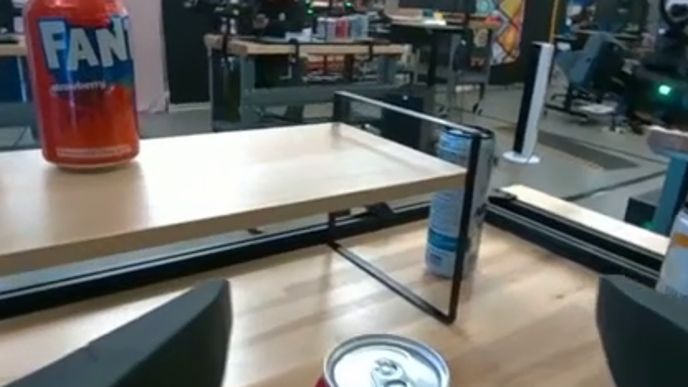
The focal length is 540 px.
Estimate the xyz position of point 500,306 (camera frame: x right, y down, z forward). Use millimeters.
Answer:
(156, 113, 526)

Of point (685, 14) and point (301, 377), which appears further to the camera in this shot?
point (685, 14)

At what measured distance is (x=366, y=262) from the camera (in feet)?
1.98

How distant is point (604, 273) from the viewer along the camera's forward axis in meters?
0.60

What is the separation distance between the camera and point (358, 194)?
0.38 metres

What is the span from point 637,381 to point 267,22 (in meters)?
3.97

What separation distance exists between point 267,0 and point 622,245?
3.72m

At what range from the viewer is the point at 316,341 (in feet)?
1.50

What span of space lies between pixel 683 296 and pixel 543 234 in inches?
12.90

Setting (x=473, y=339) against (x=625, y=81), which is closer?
(x=473, y=339)

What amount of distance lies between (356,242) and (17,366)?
0.37 m

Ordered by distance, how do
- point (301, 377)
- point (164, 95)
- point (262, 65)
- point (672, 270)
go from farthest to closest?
point (164, 95) > point (262, 65) > point (301, 377) > point (672, 270)

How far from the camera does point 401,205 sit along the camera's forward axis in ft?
2.42

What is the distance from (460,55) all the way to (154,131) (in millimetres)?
2714

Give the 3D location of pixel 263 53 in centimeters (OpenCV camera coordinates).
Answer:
(-52.2, -91.3, 356.7)

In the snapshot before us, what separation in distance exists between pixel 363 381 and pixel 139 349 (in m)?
0.16

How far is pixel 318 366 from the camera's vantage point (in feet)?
1.39

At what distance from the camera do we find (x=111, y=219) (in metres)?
0.31

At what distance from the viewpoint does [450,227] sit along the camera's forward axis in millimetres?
552

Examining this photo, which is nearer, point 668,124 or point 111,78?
point 111,78

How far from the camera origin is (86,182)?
1.190 feet

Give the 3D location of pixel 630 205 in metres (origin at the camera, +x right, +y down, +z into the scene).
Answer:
(1.109, 0.048, 2.019)

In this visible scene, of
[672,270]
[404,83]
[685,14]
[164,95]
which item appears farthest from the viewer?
[164,95]
